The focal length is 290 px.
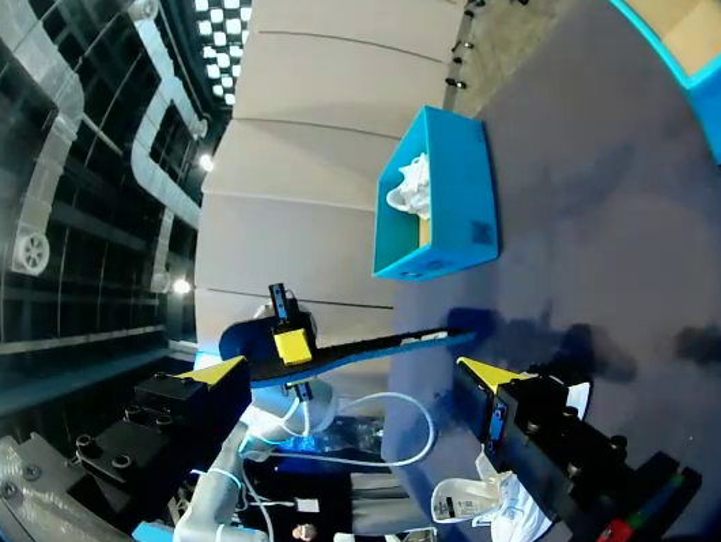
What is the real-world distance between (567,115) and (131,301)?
19.310ft

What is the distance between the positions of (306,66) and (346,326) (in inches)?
81.97

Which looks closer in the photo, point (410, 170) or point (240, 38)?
point (410, 170)

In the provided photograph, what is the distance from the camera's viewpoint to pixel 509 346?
417mm

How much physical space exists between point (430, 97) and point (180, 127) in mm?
4754

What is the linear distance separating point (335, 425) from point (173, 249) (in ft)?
16.557

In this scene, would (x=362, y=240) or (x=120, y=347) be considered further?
(x=120, y=347)

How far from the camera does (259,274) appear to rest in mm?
1890

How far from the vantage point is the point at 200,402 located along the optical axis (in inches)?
2.71

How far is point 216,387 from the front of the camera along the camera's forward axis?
0.079 meters

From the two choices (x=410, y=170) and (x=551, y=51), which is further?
(x=410, y=170)

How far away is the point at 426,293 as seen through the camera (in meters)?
0.769

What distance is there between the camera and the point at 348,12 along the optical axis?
1.604 metres

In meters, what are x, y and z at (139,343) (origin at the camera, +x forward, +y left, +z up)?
(4.246, 4.295, -1.485)

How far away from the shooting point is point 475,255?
18.65 inches

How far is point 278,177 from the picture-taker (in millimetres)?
1861

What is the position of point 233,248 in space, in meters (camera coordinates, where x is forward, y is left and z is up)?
(1.833, 0.874, 0.149)

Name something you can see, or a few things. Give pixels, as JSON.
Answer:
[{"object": "insole", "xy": [354, 350]}]
